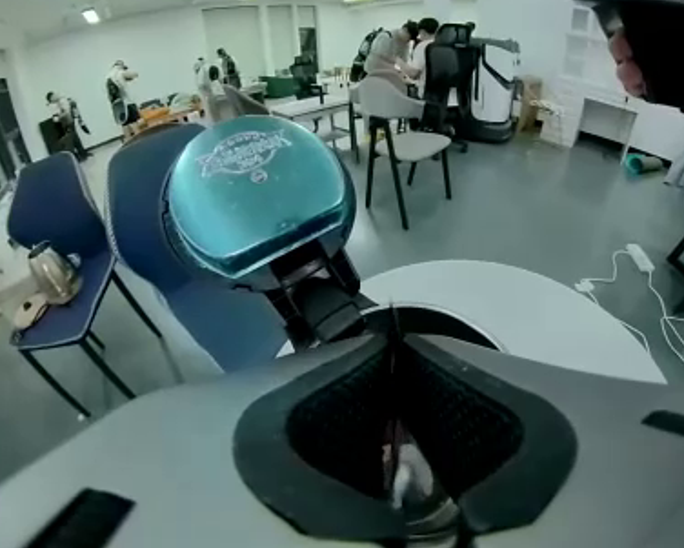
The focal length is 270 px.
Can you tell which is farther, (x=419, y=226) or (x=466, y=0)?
(x=466, y=0)

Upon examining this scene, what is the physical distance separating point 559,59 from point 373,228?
3.381 meters

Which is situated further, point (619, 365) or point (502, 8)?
point (502, 8)

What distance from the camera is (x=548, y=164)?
80.57 inches

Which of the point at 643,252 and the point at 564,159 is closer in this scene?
the point at 643,252

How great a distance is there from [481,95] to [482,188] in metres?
1.334

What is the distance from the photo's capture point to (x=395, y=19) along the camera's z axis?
14.969ft

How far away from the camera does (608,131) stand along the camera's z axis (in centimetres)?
212.0

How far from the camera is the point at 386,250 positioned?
64.23 inches

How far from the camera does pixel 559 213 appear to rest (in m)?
1.580

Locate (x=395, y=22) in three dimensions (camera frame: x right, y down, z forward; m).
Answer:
(1.031, -5.795, 4.625)

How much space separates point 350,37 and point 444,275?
714.5cm

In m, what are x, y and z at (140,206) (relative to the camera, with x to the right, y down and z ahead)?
(-0.530, -0.146, 0.652)

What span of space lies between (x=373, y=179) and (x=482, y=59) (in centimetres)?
181.1

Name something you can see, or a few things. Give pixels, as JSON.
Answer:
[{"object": "kettle", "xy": [450, 328]}, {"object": "tea bag", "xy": [401, 468]}]

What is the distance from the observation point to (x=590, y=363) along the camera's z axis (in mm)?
297

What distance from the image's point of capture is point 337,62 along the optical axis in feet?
17.910

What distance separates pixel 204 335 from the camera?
0.723 meters
